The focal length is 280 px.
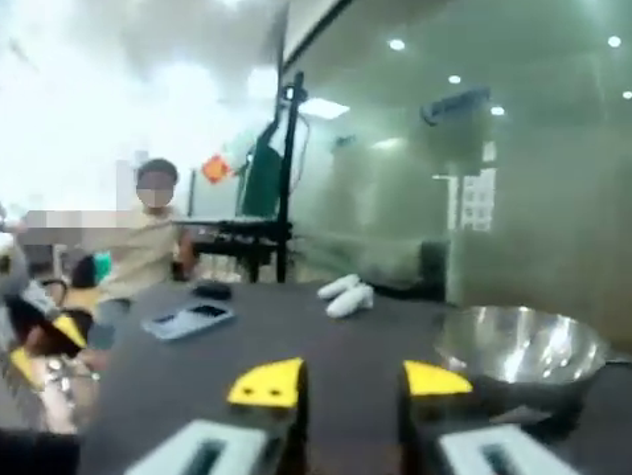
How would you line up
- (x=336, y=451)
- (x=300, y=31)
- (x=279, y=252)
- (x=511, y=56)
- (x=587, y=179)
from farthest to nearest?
1. (x=300, y=31)
2. (x=279, y=252)
3. (x=511, y=56)
4. (x=587, y=179)
5. (x=336, y=451)

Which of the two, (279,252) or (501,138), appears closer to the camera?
(501,138)

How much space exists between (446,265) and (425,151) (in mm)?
339

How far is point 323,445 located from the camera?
193 millimetres

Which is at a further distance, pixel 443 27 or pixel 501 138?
pixel 443 27

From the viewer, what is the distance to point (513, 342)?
257mm

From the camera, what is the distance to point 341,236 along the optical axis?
4.047ft

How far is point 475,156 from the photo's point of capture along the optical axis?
1.920 ft

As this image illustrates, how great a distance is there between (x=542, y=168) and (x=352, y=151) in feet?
2.674

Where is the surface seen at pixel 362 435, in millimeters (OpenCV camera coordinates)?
(37, 181, 204)

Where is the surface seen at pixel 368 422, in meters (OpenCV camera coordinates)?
(0.045, 0.180, 0.223)

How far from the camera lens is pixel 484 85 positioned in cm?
53.1

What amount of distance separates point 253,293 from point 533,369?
0.601 m

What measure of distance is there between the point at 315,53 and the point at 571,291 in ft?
6.351

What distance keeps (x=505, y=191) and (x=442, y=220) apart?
212mm

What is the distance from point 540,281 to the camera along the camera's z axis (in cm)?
43.1

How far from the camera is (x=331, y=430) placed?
21.2cm

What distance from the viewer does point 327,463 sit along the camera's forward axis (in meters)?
0.169

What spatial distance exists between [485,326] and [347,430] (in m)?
0.208

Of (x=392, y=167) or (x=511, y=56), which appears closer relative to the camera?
(x=511, y=56)

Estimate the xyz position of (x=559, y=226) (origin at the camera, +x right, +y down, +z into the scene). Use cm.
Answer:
(47.3, -2.0, 39.0)

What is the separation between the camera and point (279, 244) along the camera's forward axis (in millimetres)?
981

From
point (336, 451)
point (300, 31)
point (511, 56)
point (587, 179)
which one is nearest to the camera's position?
point (336, 451)
